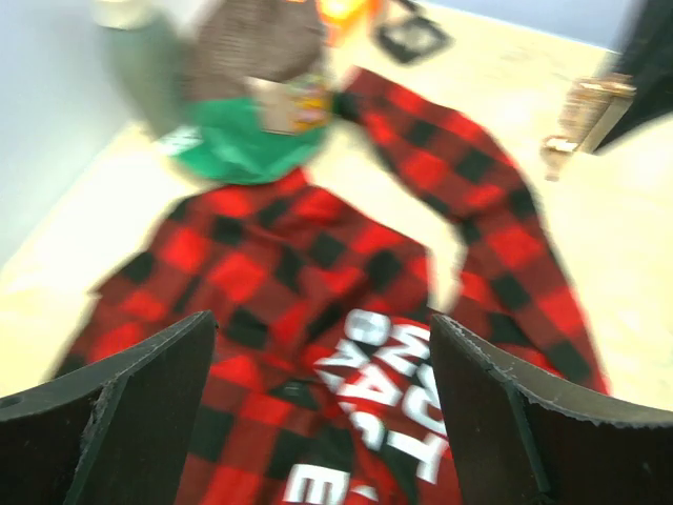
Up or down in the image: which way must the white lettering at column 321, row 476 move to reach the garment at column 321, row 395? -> up
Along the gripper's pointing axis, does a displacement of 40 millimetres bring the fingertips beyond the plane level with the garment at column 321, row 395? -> no
